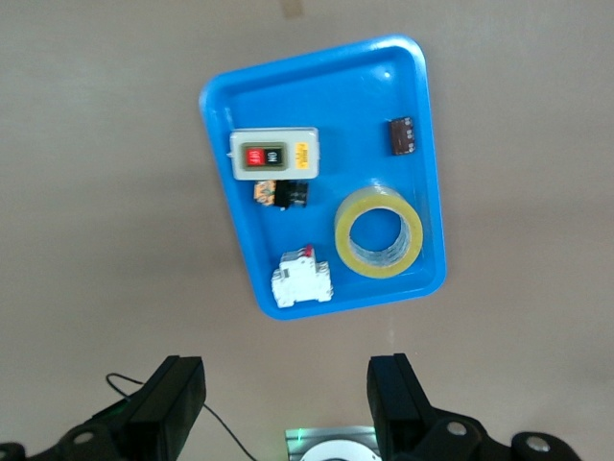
**Question:** Give me the depth of pixel (x=288, y=35). Report lengths in cm. Use a full sentence.
**Answer:** Pixel (x=288, y=35) appears at a camera distance of 43.9 centimetres.

**Question:** Depth to pixel (x=592, y=352), please. Report lengths in cm. Use a full sentence.
**Answer:** Pixel (x=592, y=352) lies at roughly 58.0 centimetres from the camera.

**Question:** Which one is closer to the lens, pixel (x=280, y=376) or pixel (x=251, y=88), in this image? Use a full sentence.
**Answer:** Between pixel (x=280, y=376) and pixel (x=251, y=88), the one closer to the camera is pixel (x=251, y=88).

**Question:** Please estimate how far pixel (x=288, y=35) lies from pixel (x=280, y=376). Report lengths in cm. Use a full sentence.
**Answer:** Measured point to point, pixel (x=288, y=35) and pixel (x=280, y=376) are 50.1 centimetres apart.

**Question:** If I'm looking through this camera, how far away is pixel (x=546, y=205) in cm? Use a full sentence.
**Answer:** Looking through the camera, pixel (x=546, y=205) is about 50.1 centimetres away.

**Question:** How far off is pixel (x=425, y=206) from whoever took this picture in cm? Use a full sentence.
**Answer:** The depth of pixel (x=425, y=206) is 48.8 centimetres.

**Question:** Q: distance between pixel (x=546, y=205) and pixel (x=26, y=170) in cm? Use a full sentence.
**Answer:** The 3D distance between pixel (x=546, y=205) and pixel (x=26, y=170) comes to 70.8 centimetres.

**Question:** Tell me how far into the scene pixel (x=26, y=170) sits, measured from the camera. Report lengths in cm. Use a full sentence.
**Answer:** The z-distance from the camera to pixel (x=26, y=170) is 50.0 centimetres.

